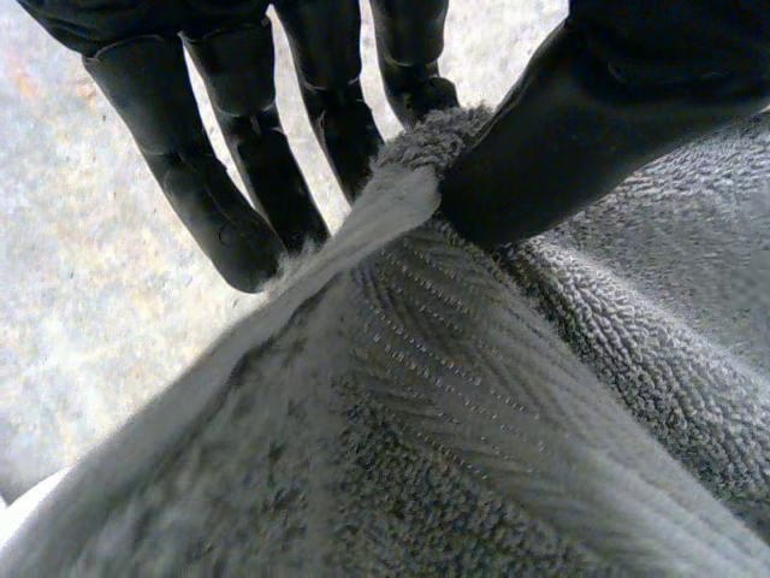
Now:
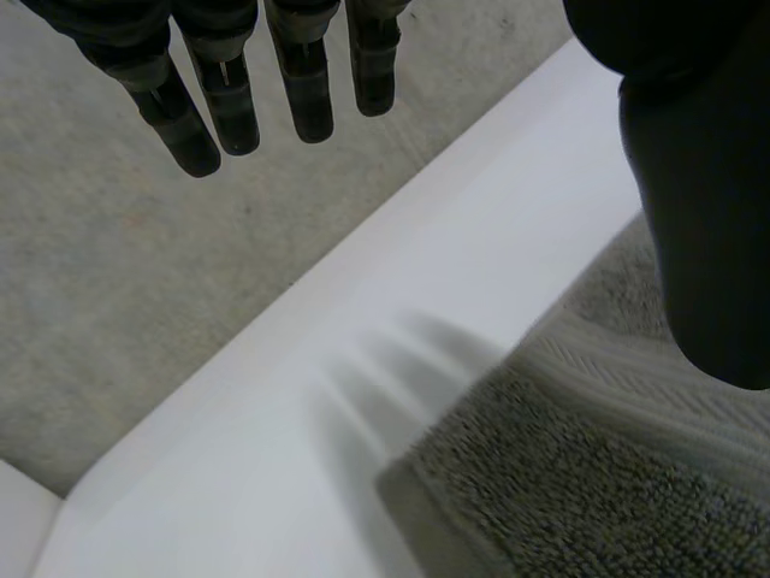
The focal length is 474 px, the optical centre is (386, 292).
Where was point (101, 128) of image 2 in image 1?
[139, 217]
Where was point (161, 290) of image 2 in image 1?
[146, 350]
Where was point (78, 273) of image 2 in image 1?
[84, 322]
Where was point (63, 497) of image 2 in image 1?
[7, 503]
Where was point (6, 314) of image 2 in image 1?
[18, 341]
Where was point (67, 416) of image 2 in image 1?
[36, 433]
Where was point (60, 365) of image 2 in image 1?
[45, 391]
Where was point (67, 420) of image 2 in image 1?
[35, 437]
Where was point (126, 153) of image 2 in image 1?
[152, 240]
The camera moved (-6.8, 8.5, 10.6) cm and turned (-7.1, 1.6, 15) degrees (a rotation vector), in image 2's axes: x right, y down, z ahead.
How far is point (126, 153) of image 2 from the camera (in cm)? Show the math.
Match in image 1: (152, 240)
Lens distortion: small
Corrected for the turn = (152, 240) rotated by (7.1, -1.6, -15) degrees = (119, 246)
Parallax in y = 246 - 153 = 93 px
Pixels from centre = 246 - 292 = -46 px
Depth = (focal length * move down - pixels from centre * move ahead) / parallax = (474 * 8.5 - (-46) * 10.6) / 93 = (4029 - (-487.6)) / 93 = 4516.6 / 93 = 48.6 cm
